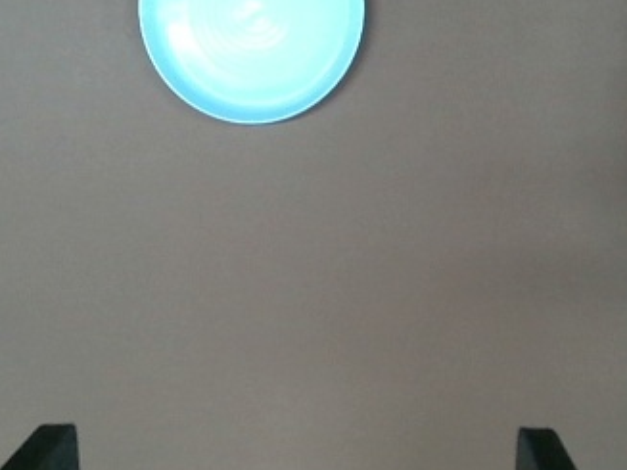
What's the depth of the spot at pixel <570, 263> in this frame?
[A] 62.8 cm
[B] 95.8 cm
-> [A]
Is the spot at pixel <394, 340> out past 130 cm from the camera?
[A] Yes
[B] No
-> [B]
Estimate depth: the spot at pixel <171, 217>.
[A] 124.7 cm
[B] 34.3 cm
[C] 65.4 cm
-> [C]
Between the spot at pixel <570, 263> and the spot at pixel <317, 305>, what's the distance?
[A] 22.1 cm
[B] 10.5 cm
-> [A]
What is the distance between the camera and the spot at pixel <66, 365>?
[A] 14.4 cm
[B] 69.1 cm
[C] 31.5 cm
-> [B]
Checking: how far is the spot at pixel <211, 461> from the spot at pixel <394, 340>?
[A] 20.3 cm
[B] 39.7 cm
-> [A]
